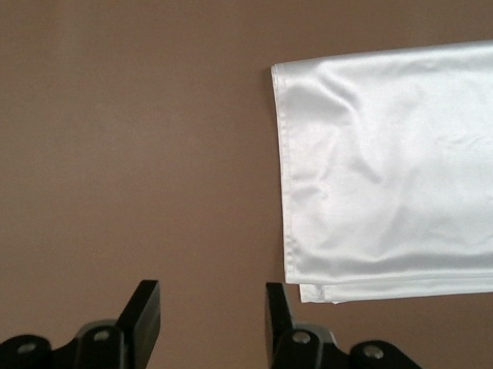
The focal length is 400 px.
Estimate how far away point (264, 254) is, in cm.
59.0
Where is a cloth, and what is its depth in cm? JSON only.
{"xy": [423, 154], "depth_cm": 57.1}
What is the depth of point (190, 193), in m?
0.595
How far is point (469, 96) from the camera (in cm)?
56.5
